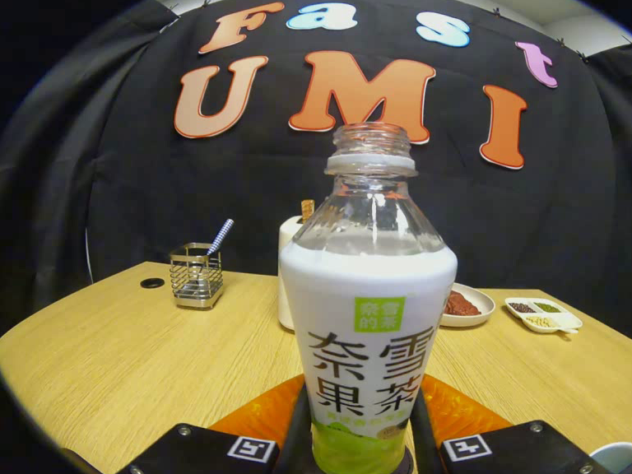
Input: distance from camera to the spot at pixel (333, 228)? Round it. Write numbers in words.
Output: three inches
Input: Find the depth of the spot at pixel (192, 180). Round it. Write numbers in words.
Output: twenty-six inches
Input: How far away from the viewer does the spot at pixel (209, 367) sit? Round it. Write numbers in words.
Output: ten inches
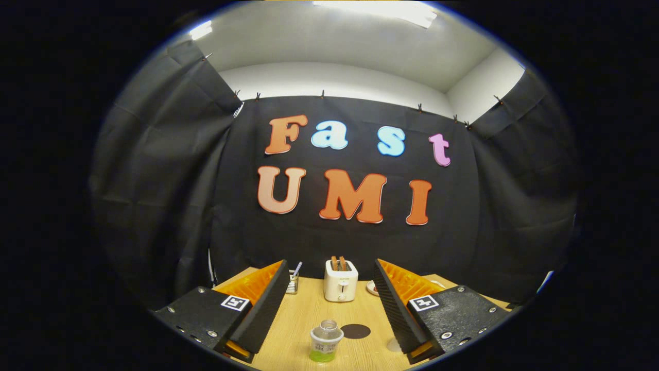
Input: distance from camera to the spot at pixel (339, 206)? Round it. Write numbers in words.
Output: thirty-six inches
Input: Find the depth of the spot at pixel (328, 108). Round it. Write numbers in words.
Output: forty-three inches
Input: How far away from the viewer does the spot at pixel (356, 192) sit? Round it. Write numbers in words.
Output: thirty-six inches
